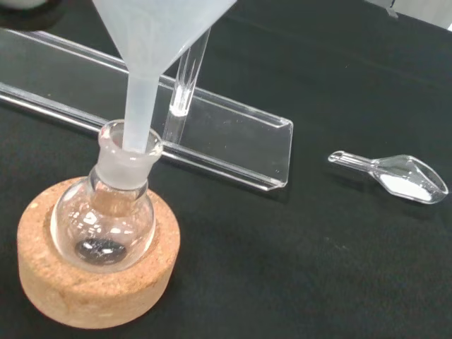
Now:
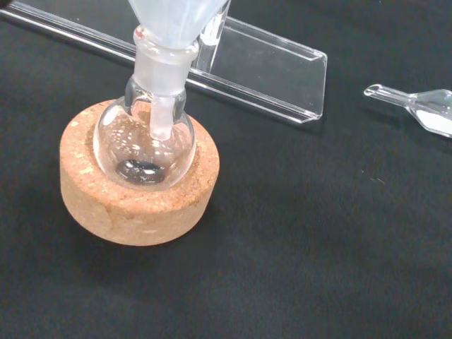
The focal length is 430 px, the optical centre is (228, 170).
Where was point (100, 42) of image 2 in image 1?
[70, 116]
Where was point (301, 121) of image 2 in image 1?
[267, 189]
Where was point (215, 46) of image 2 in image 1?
[184, 117]
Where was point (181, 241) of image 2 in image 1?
[140, 321]
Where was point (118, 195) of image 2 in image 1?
[72, 280]
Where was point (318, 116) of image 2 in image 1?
[283, 183]
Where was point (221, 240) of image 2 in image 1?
[182, 318]
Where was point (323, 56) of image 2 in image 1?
[289, 124]
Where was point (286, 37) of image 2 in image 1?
[253, 106]
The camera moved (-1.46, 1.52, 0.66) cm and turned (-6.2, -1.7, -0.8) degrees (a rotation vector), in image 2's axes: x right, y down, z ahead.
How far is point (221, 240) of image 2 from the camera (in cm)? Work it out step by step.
Same point in image 1: (182, 318)
Lens distortion: small
Corrected for the turn = (182, 318) rotated by (6.2, 1.7, 0.8) degrees = (194, 267)
Disparity in x = 194 − 221 = -27 px
Pixels from centre = 194 − 228 = -34 px
Depth = (focal length × move right − pixels from centre × move ahead) ÷ disparity = (430 × (-1.46) − (-34) × 0.66) ÷ (-27) = (-627.8 − (-22.44)) ÷ (-27) = -605.36 ÷ (-27) = 22.4 cm
